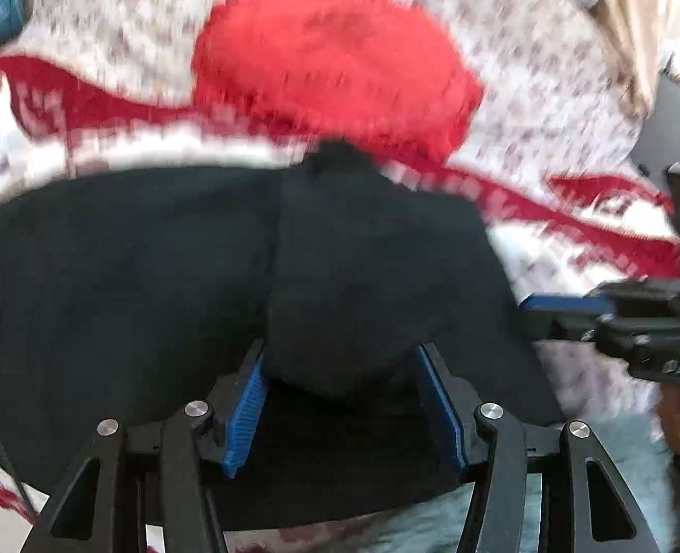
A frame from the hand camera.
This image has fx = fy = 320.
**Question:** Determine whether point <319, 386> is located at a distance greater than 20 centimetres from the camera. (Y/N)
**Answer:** N.

